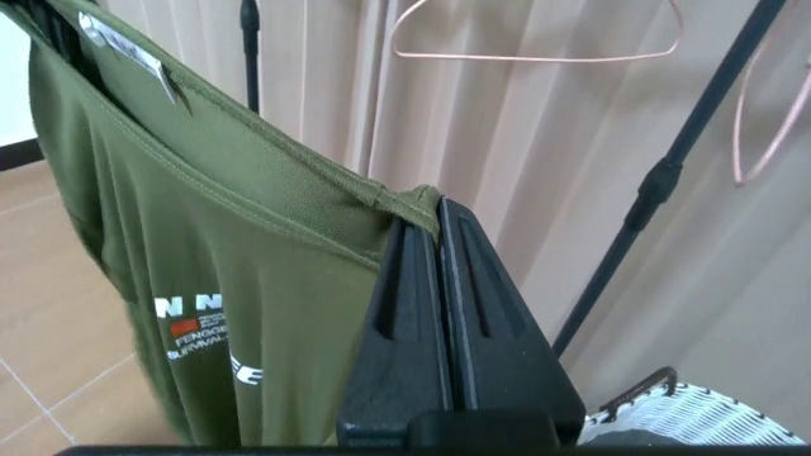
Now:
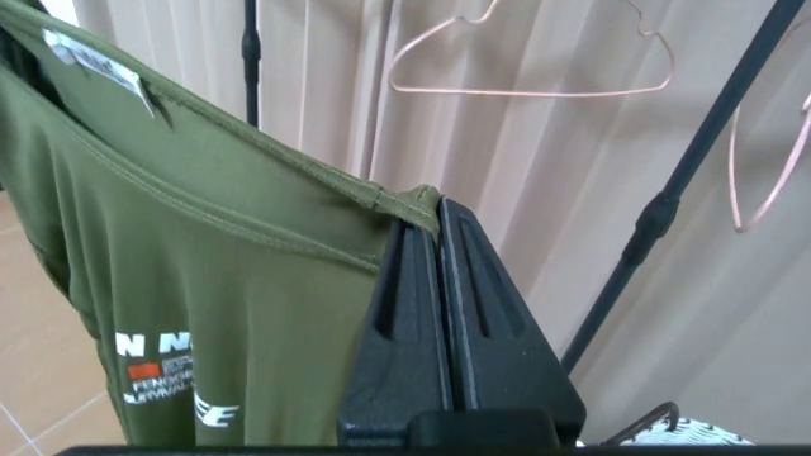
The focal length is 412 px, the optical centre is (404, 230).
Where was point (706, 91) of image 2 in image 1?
[713, 56]
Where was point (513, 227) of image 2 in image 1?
[516, 202]
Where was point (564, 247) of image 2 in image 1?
[567, 218]
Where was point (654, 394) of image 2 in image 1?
[656, 356]
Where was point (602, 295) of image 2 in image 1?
[604, 262]
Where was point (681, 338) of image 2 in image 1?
[681, 307]
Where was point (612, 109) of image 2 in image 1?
[617, 78]
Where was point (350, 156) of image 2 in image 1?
[351, 131]
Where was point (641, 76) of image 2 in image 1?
[647, 41]
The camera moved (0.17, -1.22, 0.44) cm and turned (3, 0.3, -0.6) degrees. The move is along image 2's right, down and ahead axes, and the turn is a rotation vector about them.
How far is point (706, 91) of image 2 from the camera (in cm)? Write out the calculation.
In image 1: (713, 56)
Lens distortion: small
With the camera's turn undone = (713, 56) rotated by (-3, -0.3, 0.6) degrees = (705, 85)
Disparity in y = 85 - 91 = -6 px, too small to triangulate
Estimated depth: about 61.5 cm
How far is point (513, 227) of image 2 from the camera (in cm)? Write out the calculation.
In image 1: (516, 202)
Lens distortion: small
With the camera's turn undone = (516, 202) rotated by (-3, -0.3, 0.6) degrees = (514, 225)
Disparity in y = 225 - 227 = -2 px, too small to triangulate
Estimated depth: about 87.4 cm
